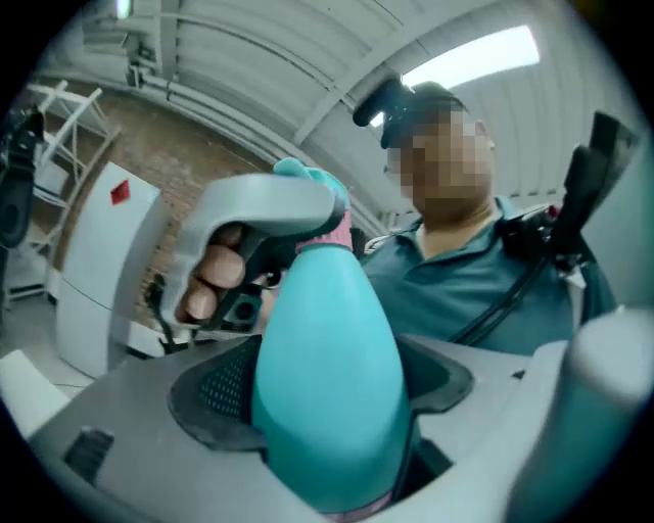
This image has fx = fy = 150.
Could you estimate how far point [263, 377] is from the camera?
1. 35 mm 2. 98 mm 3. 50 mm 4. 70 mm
4
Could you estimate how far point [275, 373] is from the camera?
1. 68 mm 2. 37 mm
1
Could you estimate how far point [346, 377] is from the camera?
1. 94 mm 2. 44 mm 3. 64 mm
3
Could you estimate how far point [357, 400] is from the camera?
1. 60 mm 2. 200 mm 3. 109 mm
1
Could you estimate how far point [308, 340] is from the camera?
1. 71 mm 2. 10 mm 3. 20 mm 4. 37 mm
1
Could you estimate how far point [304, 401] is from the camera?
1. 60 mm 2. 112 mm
1
